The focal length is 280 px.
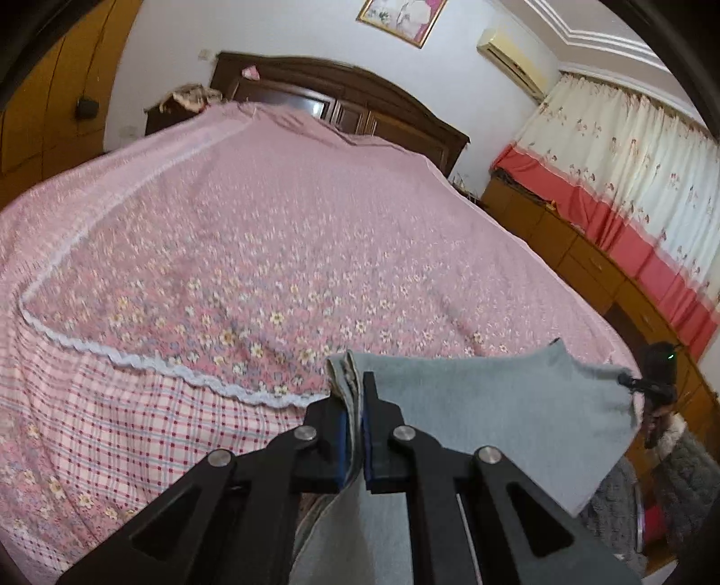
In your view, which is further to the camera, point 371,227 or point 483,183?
point 483,183

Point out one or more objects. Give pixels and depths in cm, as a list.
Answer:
- pants (486, 405): 21.4 cm
- dark wooden headboard (342, 99): 163.0 cm
- bed (270, 252): 27.9 cm

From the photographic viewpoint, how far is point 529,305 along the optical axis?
1.504ft

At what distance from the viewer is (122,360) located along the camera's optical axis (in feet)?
0.408

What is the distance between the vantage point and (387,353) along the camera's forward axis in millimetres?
231

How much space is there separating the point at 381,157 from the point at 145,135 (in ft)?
5.128

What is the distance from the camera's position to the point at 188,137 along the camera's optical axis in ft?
1.886

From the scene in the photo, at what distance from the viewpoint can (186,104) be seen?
1034 millimetres

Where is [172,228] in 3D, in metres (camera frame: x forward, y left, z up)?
(0.243, 0.192, 0.085)

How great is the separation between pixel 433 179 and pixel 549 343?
1.421 metres

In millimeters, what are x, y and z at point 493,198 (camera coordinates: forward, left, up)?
(2281, -1424, 1077)

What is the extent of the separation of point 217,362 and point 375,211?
44.9 cm

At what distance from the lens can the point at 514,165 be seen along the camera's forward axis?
2039 mm

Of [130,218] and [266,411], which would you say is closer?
[266,411]

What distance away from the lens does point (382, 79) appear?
1562 millimetres

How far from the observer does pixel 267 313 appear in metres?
0.211

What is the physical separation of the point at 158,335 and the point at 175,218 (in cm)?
17.9

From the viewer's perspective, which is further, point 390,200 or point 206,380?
point 390,200
